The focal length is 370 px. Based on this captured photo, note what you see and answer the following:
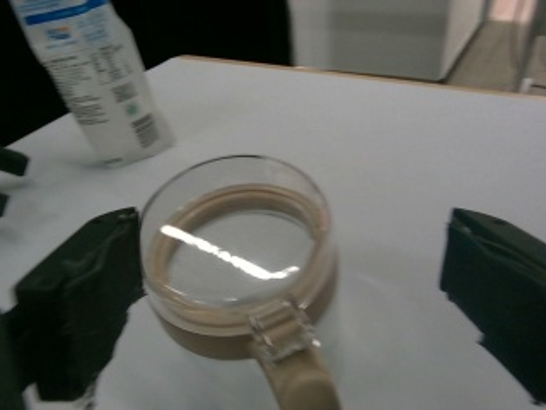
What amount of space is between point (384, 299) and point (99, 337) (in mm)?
191

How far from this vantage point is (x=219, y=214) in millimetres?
173

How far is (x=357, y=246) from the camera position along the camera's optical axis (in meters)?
0.262

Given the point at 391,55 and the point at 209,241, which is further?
the point at 391,55

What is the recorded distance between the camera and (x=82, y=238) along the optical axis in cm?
7.6

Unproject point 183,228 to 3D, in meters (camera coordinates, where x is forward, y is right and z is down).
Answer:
(0.166, -0.040, 0.010)

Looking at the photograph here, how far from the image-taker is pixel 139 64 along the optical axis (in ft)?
1.150

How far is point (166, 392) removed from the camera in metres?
0.204

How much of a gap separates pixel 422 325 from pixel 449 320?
0.016 m

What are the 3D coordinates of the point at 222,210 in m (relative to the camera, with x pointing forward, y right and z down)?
(0.174, -0.024, 0.003)

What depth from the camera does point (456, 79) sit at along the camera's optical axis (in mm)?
1722

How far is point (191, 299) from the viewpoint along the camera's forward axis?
13.6 cm

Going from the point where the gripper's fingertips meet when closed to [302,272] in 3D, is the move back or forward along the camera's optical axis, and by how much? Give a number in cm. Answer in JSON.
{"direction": "forward", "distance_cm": 2.4}

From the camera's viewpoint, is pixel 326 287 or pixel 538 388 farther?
pixel 326 287

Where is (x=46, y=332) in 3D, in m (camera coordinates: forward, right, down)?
(0.061, -0.039, 0.022)

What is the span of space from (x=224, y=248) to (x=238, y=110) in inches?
12.47

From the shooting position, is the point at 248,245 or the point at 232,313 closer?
the point at 232,313

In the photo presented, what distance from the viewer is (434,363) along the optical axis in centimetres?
19.7

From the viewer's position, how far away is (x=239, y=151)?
0.377 metres

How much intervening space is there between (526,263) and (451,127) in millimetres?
317

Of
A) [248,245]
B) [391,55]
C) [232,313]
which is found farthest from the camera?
[391,55]

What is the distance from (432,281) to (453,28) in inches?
66.50

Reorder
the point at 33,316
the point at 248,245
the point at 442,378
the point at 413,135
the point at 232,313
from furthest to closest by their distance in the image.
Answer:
the point at 413,135 > the point at 442,378 > the point at 248,245 > the point at 232,313 > the point at 33,316

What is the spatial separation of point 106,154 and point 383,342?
1.035ft

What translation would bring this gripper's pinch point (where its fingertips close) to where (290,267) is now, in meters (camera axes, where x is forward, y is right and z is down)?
(0.029, 0.002, 0.017)

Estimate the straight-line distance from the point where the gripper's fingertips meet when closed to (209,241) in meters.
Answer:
0.059

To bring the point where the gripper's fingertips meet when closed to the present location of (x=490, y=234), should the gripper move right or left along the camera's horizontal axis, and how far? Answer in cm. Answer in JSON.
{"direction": "right", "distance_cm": 4.2}
